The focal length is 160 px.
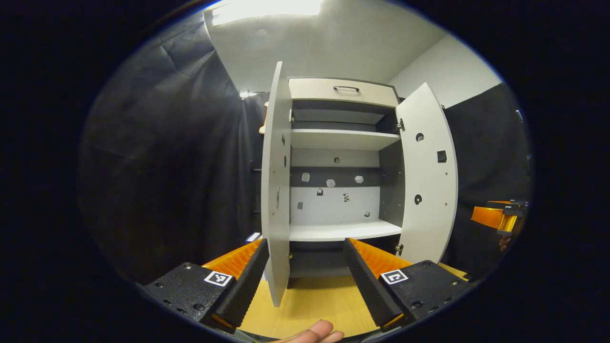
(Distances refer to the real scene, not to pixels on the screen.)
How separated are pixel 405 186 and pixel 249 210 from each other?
3.094 ft

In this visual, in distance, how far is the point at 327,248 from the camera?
825mm

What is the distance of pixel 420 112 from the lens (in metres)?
0.390

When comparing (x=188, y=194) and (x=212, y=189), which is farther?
(x=212, y=189)

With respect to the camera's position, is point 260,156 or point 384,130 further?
point 260,156

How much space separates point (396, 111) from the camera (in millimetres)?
554

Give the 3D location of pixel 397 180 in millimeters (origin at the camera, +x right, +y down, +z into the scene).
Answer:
(433, 33, 618)

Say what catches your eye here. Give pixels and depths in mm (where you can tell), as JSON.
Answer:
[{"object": "light wooden floor", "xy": [310, 304]}, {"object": "shoe cabinet", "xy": [343, 90], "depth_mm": 568}]

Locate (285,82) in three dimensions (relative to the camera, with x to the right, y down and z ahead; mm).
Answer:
(-59, -320, 388)

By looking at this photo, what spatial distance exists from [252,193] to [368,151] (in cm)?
81.8

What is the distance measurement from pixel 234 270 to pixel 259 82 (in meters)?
2.683

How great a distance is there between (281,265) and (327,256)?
18.88 inches

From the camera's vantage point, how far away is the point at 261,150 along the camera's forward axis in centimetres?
102.3

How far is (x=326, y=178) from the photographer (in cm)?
85.6

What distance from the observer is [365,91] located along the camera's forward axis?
1.859 feet

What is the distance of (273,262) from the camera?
0.279 m

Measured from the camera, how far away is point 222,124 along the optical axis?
2.671 ft
